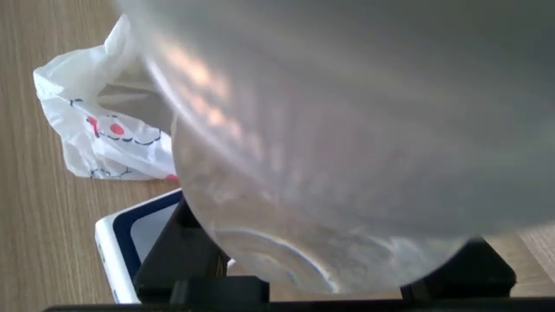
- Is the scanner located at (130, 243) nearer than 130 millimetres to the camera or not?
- No.
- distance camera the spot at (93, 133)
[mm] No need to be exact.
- 297 millimetres.
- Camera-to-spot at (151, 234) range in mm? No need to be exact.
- 265 millimetres.
